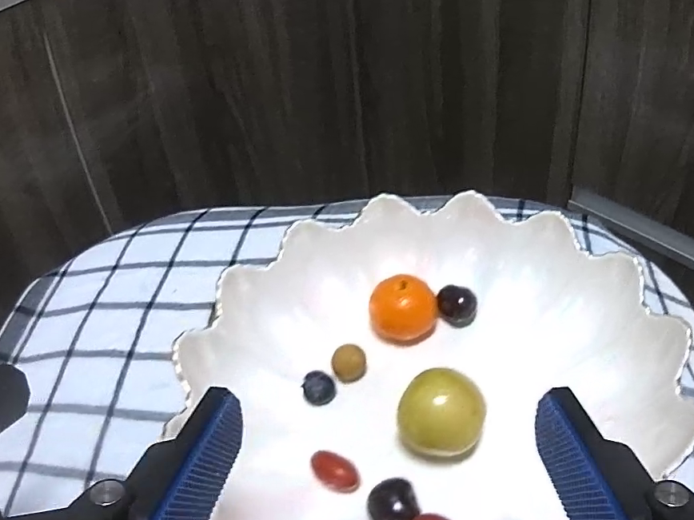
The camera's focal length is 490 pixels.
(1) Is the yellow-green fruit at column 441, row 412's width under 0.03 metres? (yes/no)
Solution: No
